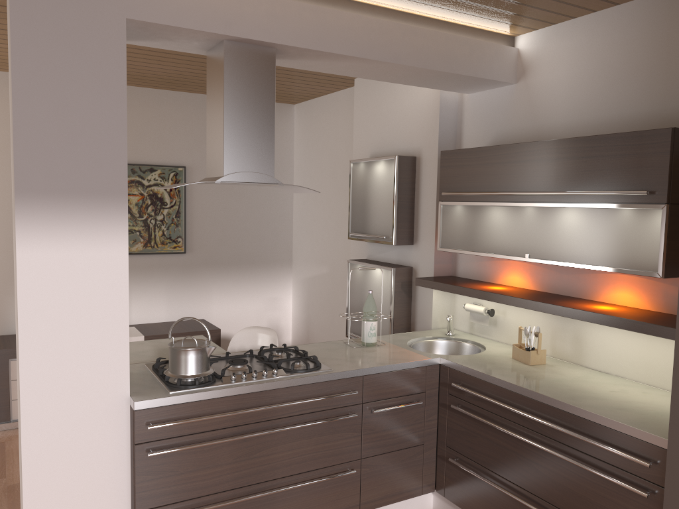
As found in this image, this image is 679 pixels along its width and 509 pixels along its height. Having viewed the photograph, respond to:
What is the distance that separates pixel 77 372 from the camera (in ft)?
7.65

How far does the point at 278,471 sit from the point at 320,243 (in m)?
2.98

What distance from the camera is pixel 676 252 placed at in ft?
7.82

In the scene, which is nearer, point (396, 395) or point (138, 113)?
point (396, 395)

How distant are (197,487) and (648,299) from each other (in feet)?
7.24

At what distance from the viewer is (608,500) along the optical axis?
2310 mm

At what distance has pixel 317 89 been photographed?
5097mm

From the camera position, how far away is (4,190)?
4695mm

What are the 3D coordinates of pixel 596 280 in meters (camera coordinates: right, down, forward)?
(1.30, 0.13, 2.97)

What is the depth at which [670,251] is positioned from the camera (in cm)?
237

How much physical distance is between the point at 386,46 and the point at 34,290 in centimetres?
195

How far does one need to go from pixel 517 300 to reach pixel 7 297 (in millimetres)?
4008

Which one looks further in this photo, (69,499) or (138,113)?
(138,113)

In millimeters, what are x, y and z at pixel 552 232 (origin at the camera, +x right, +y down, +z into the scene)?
(1020, -103, 2822)

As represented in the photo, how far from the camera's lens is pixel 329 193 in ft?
17.5

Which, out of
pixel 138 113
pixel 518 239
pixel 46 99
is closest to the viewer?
pixel 46 99

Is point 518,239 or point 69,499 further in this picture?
point 518,239

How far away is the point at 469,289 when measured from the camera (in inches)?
131

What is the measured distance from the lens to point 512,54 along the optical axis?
132 inches

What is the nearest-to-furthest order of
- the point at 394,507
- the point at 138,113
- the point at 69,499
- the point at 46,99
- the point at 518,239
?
the point at 46,99, the point at 69,499, the point at 518,239, the point at 394,507, the point at 138,113

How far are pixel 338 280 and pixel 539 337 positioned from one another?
2.43m

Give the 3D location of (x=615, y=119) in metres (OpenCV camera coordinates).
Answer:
(1.34, -0.66, 2.86)

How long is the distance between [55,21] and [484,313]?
2.65 metres
